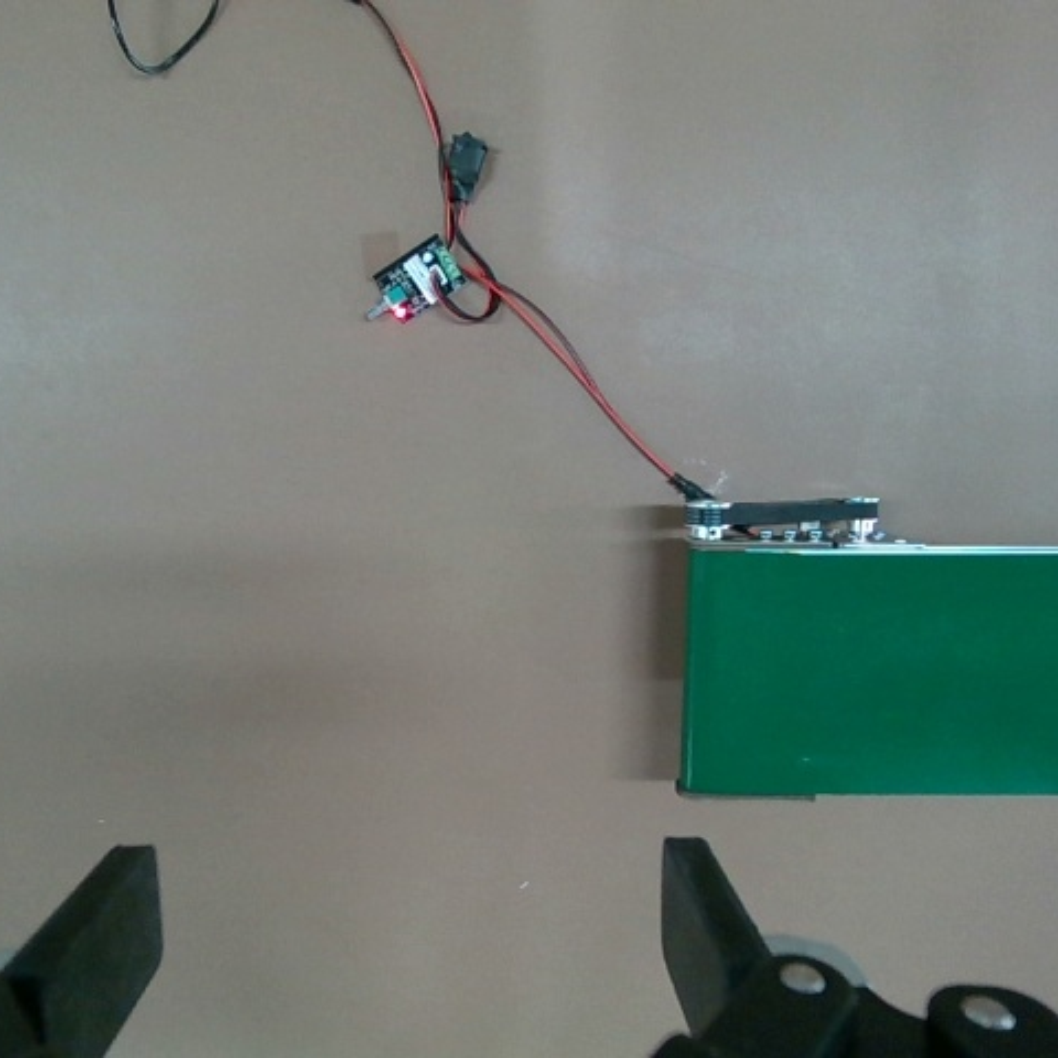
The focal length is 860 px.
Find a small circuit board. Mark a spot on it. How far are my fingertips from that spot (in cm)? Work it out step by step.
Where the fingertips would meet: at (416, 861), depth ≈ 16.4 cm
Small circuit board: at (411, 285), depth ≈ 53.7 cm
Forward = object depth - fingertip depth = 53.7 - 16.4 = 37.3 cm
Right of the fingertips ≈ -2.7 cm
Down from the fingertips ≈ -22.1 cm
Total distance = √(forward² + right² + down²) = √(37.3² + (-2.7)² + (-22.1)²) = 43.4 cm
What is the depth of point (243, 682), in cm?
58.7
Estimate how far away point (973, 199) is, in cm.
52.1
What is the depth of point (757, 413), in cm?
54.6
